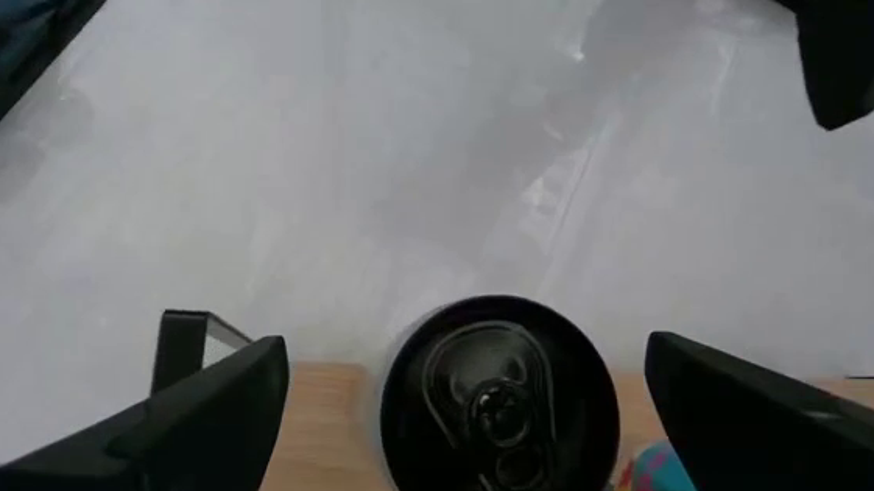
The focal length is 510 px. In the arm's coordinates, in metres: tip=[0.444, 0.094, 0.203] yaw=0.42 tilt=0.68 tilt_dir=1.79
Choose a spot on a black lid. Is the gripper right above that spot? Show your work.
Black lid: pixel (497, 420)
Where the gripper would land: (454, 372)
Offset right in the picture: about 0.009 m
Offset up in the picture: about -0.011 m
Picture right, in the arm's axes = (cos(yaw), sin(yaw)) = (cos(0.42), sin(0.42)) = (0.913, 0.408)
Picture up, in the arm's axes = (-sin(yaw), cos(yaw)) = (-0.408, 0.913)
Move = offset right * picture right + offset up * picture up = 0.009 * (0.913, 0.408) + (-0.011) * (-0.408, 0.913) = (0.013, -0.006) m
Target = tip + move = (0.444, 0.094) + (0.013, -0.006) = (0.457, 0.088) m
Distance to move = sqrt(0.013^2 + (-0.006)^2) = 0.014 m
Lined up (within 0.02 m)? 0.014 < 0.02, so yes
